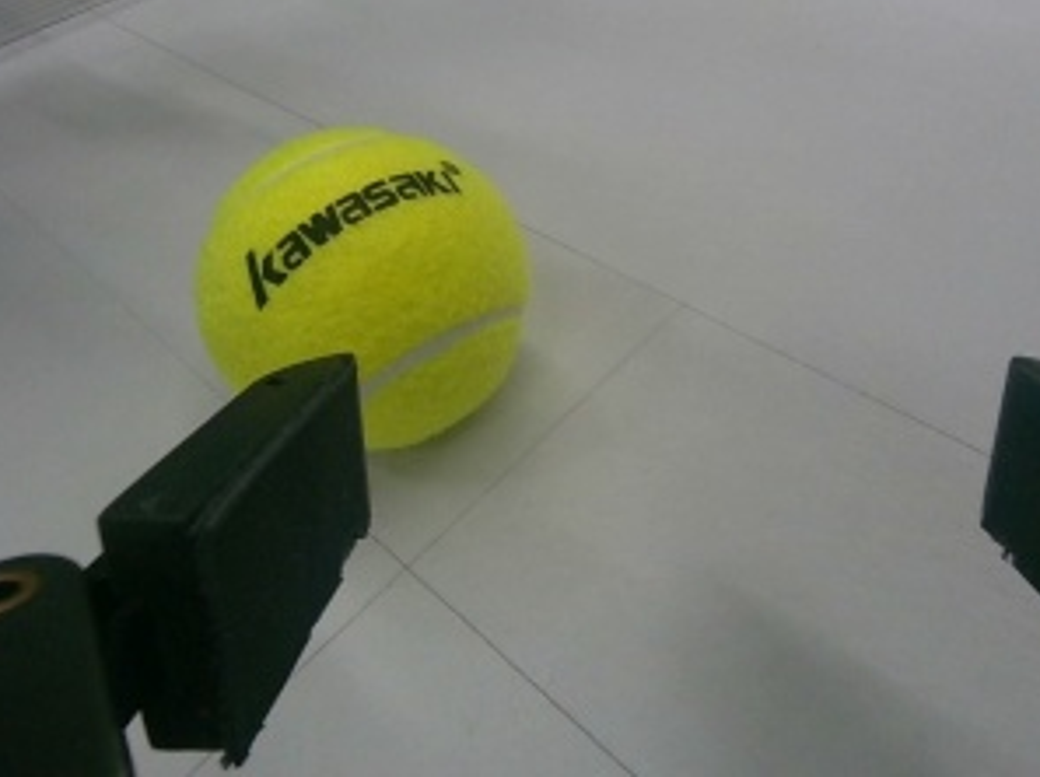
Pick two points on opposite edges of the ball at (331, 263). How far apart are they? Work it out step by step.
True size ≈ 6.3 cm
Edge pixels: (215, 211), (515, 346)
Size in the image = sqrt((515 - 215)^2 + (346 - 211)^2) = 329 px
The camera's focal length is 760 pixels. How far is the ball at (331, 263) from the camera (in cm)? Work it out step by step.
Depth = focal length * true size / size in the image = 760 * 6.3 / 329 = 14.6 cm
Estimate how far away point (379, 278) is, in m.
0.14
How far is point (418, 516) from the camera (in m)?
0.16
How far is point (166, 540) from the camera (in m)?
0.06
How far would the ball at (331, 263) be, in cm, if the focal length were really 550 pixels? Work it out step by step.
Depth = focal length * true size / size in the image = 550 * 6.3 / 329 = 10.5 cm
